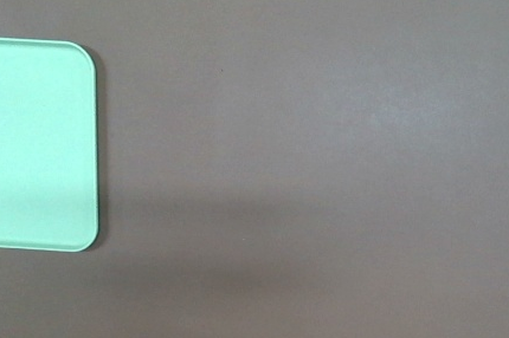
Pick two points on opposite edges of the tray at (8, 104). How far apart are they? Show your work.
Real span: about 26.5 cm
Edge pixels: (9, 39), (9, 246)
Apparent span = 246 - 39 = 207 px
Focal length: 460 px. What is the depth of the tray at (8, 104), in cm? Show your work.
Distance = focal length * real span / apparent span = 460 * 26.5 / 207 = 58.9 cm
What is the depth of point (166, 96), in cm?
57.4
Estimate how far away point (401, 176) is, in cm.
58.5
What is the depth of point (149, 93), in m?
0.57
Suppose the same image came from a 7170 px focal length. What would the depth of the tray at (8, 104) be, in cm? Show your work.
Distance = focal length * real span / apparent span = 7170 * 26.5 / 207 = 917.9 cm
